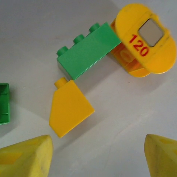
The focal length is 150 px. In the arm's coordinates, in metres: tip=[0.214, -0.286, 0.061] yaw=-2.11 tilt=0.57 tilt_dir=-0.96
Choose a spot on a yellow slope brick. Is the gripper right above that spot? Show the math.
Yellow slope brick: at (70, 106)
Going straight down, the gripper lands at: (86, 128)
Gap right in the image: about -0.017 m
Gap up in the image: about 0.022 m
Image right, in the arm's axes = (cos(yaw), sin(yaw)) = (cos(-2.11), sin(-2.11)) = (-0.513, -0.858)
Image up, in the arm's axes = (-sin(yaw), cos(yaw)) = (0.858, -0.513)
Move = gap right * image right + gap up * image up = -0.017 * (-0.513, -0.858) + 0.022 * (0.858, -0.513) = (0.028, 0.003) m
Target = tip + move = (0.214, -0.286) + (0.028, 0.003) = (0.242, -0.283) m
Distance to move = sqrt(0.028^2 + 0.003^2) = 0.028 m
Lined up (within 0.02 m)? 0.028 >= 0.02, so no
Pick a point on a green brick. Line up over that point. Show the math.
Green brick: at (89, 50)
Going straight down, the gripper lands at: (86, 128)
Gap right in the image: about -0.003 m
Gap up in the image: about 0.063 m
Image right, in the arm's axes = (cos(yaw), sin(yaw)) = (cos(-2.11), sin(-2.11)) = (-0.513, -0.858)
Image up, in the arm's axes = (-sin(yaw), cos(yaw)) = (0.858, -0.513)
Move = gap right * image right + gap up * image up = -0.003 * (-0.513, -0.858) + 0.063 * (0.858, -0.513) = (0.056, -0.030) m
Target = tip + move = (0.214, -0.286) + (0.056, -0.030) = (0.270, -0.316) m
Distance to move = sqrt(0.056^2 + (-0.030)^2) = 0.064 m
Lined up to begin with (within 0.02 m)? 0.064 >= 0.02, so no
